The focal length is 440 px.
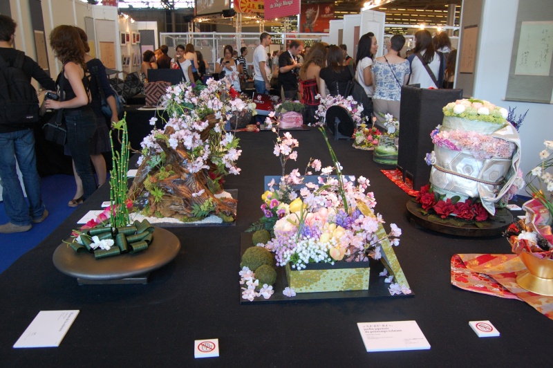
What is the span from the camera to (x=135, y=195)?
1.99 metres

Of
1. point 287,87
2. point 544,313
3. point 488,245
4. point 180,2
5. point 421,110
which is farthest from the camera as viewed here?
point 180,2

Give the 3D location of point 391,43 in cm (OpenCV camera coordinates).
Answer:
(104, -126, 397)

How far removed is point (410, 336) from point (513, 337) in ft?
0.85

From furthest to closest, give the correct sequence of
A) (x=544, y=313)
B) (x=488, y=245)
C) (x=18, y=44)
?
(x=18, y=44)
(x=488, y=245)
(x=544, y=313)

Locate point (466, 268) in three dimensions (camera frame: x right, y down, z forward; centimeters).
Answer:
(63, 28, 145)

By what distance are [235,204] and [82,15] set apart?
567 centimetres

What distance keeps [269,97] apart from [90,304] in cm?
510

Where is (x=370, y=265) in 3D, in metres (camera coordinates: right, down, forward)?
(0.30, 0.26, 1.41)

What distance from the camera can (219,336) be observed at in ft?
3.57

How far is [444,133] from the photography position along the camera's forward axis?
1670mm

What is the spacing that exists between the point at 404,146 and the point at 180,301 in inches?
63.5

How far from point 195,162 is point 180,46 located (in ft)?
20.6

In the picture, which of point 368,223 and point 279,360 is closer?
point 279,360

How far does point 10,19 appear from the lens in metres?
2.91

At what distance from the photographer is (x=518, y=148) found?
62.2 inches

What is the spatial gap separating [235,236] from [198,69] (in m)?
6.92

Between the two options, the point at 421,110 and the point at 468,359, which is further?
the point at 421,110

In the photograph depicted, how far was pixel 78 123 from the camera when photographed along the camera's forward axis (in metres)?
3.16

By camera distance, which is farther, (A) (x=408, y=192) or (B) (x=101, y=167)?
(B) (x=101, y=167)

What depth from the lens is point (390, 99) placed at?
395cm

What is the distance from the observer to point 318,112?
4.17 meters

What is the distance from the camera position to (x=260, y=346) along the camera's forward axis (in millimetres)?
1047
